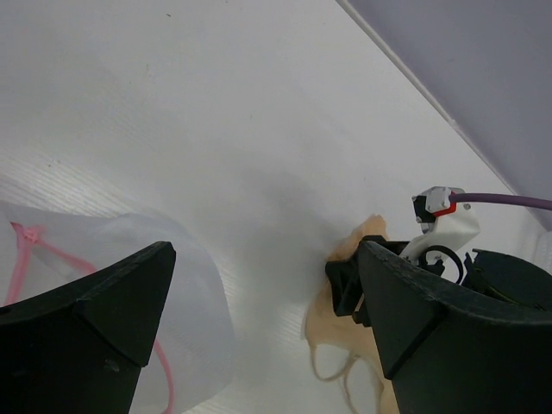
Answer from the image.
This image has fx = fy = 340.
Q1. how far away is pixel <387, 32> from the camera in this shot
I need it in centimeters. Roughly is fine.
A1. 52 cm

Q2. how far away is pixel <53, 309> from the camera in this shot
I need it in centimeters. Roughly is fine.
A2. 8 cm

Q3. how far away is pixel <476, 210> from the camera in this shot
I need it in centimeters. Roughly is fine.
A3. 59 cm

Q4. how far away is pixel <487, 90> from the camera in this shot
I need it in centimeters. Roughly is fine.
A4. 53 cm

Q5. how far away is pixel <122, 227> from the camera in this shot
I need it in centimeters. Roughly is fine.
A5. 31 cm

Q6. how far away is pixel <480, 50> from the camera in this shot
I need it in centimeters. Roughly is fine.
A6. 48 cm

